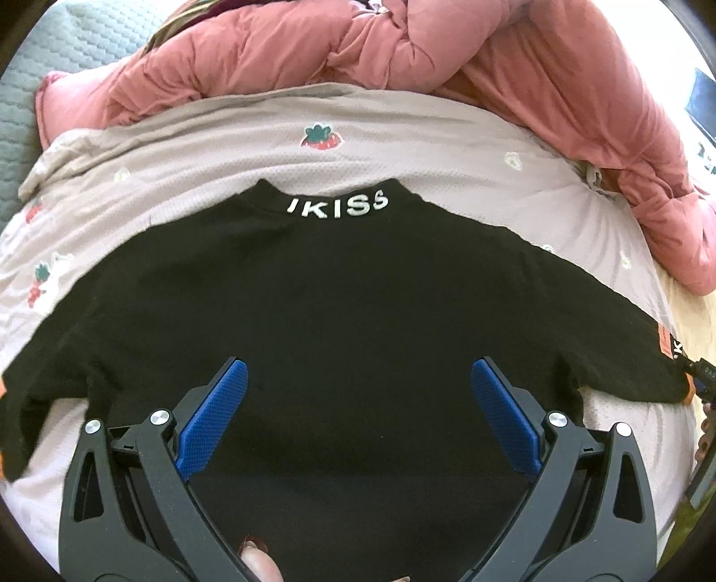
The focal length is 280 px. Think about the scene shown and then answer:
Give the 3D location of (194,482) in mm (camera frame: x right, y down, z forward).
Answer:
(-95, 115, 110)

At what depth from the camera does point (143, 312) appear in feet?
0.55

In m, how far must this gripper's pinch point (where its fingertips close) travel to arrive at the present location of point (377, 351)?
0.05

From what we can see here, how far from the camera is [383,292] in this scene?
0.20m

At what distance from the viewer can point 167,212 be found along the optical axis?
231 millimetres

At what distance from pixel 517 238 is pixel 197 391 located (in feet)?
0.95

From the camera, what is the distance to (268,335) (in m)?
0.17

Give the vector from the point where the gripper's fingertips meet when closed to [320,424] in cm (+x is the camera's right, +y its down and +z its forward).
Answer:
(-2.1, 4.5, 1.3)

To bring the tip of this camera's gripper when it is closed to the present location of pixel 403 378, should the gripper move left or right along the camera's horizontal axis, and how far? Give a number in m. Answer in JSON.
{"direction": "right", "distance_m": 0.029}

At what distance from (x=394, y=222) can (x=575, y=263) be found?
0.23m

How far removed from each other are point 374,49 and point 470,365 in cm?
42.9

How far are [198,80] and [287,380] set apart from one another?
45.8 centimetres

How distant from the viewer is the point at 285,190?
25.5 centimetres

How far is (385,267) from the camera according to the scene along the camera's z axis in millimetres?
213

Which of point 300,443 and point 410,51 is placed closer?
point 300,443

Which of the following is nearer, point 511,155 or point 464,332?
point 464,332

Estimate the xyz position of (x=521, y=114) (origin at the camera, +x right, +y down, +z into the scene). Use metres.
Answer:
(0.295, -0.307, 0.359)

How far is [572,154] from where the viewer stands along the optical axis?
355mm

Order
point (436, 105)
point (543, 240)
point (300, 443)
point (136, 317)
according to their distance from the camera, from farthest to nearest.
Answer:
1. point (436, 105)
2. point (543, 240)
3. point (136, 317)
4. point (300, 443)

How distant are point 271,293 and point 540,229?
29.9cm

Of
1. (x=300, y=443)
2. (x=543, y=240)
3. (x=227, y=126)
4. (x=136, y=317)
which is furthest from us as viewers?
(x=227, y=126)

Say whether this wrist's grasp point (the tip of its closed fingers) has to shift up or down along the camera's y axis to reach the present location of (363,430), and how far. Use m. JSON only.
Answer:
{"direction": "down", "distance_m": 0.049}

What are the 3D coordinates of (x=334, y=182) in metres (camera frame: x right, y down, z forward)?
(-0.023, -0.104, 0.265)

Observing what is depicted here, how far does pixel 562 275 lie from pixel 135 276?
41.1 centimetres

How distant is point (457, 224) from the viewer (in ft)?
0.82

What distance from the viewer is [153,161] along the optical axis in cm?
28.7

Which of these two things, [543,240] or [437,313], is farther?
[543,240]
